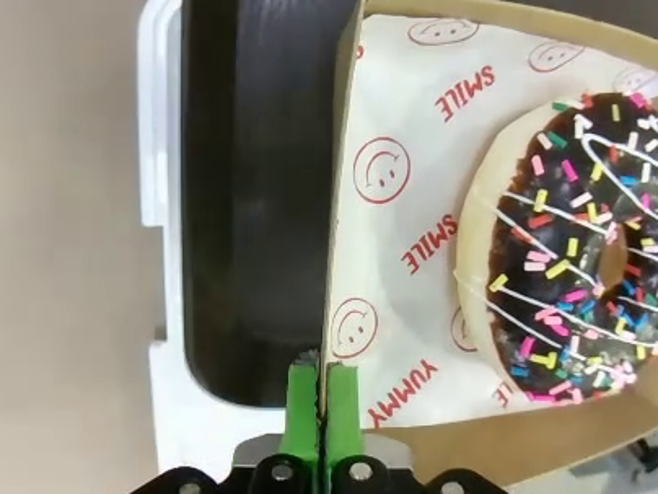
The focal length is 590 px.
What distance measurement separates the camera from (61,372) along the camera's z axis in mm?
476

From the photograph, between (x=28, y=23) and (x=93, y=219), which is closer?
(x=28, y=23)

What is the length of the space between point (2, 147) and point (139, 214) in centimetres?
12.1

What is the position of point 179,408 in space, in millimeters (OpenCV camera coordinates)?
(-126, 138, 482)

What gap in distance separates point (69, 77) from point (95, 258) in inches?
5.64

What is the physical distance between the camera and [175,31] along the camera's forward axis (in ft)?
1.232

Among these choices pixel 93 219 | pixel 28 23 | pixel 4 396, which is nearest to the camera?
pixel 28 23

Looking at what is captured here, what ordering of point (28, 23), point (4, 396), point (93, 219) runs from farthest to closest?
point (4, 396) → point (93, 219) → point (28, 23)

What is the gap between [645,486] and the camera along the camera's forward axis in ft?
2.288

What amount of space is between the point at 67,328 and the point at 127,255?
0.292 ft

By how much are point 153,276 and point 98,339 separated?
0.079 meters

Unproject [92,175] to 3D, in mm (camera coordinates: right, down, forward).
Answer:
(-178, -54, 419)

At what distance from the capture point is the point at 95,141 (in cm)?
41.1

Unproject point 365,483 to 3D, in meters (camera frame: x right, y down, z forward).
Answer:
(0.007, 0.042, 0.100)

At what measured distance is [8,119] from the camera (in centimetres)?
39.4

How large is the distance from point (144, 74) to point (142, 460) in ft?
1.169

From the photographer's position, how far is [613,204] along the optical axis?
0.569 ft

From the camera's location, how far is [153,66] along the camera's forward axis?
1.229ft

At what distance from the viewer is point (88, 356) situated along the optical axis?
0.473m

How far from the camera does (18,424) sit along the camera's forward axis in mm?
489

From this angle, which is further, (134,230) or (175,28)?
(134,230)

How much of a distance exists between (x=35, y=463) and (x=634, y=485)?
74.4 cm
